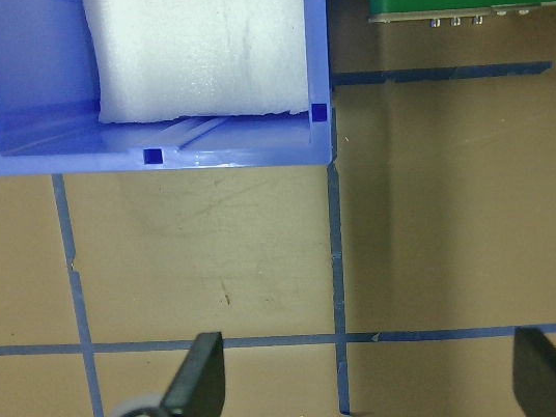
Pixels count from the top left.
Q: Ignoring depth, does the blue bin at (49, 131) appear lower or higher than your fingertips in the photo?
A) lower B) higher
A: B)
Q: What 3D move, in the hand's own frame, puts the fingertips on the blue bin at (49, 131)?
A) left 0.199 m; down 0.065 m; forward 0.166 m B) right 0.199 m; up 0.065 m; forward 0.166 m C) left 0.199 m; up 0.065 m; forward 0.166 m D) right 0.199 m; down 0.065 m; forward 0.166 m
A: C)
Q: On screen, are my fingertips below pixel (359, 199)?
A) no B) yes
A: B)
